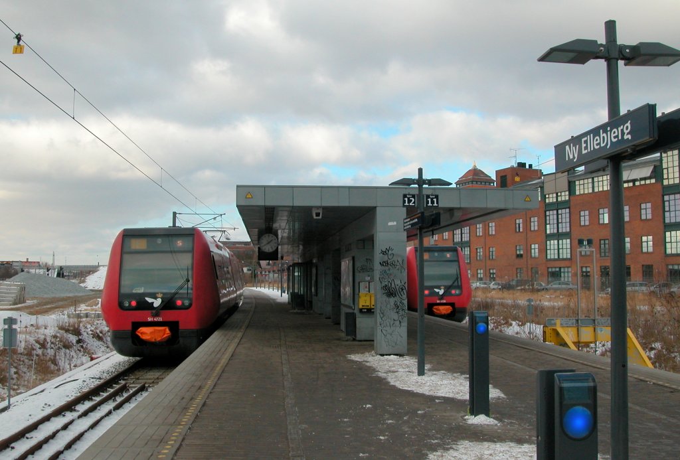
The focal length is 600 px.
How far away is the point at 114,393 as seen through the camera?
1154 centimetres

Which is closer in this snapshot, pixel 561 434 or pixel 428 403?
pixel 561 434

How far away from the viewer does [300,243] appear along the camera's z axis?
78.4 ft

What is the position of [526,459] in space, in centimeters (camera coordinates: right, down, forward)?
(169, 207, 543)

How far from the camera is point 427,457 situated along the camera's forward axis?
5535mm

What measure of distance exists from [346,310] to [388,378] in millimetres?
6605

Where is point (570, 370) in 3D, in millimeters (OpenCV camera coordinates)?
(1515, 927, 3965)

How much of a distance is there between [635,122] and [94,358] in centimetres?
2057

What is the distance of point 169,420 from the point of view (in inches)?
268

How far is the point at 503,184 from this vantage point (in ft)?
251

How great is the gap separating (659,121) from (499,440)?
3.62m

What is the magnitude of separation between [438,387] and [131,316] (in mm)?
7470

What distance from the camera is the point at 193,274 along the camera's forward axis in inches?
547

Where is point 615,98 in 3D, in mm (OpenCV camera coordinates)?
(2050, -979, 4484)

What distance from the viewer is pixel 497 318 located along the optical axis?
92.8 feet

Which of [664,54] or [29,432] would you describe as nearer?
[664,54]

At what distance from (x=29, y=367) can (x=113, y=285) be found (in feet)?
19.0

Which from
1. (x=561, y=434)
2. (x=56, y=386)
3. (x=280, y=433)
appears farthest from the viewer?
(x=56, y=386)

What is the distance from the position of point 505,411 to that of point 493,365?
390 cm

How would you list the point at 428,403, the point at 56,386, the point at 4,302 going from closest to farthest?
the point at 428,403 < the point at 56,386 < the point at 4,302

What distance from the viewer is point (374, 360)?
1195 cm

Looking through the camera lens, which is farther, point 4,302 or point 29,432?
point 4,302

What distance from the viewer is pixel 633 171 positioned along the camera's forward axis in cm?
5431
